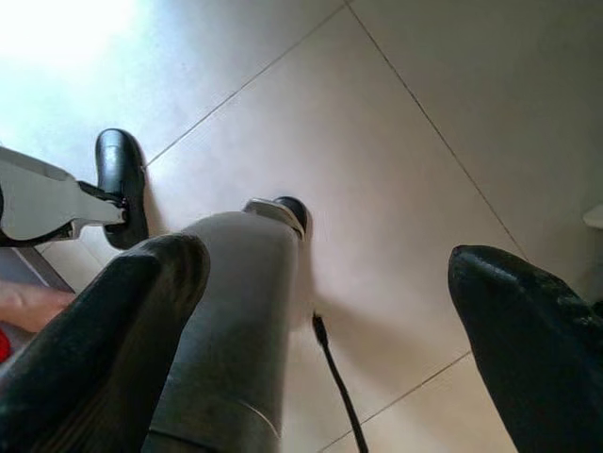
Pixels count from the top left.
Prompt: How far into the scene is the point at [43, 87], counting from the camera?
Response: Its depth is about 57.8 centimetres.

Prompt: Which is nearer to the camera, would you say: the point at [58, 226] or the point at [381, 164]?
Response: That would be the point at [58, 226].

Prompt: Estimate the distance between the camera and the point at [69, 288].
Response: Somewhere near 62.4 centimetres.

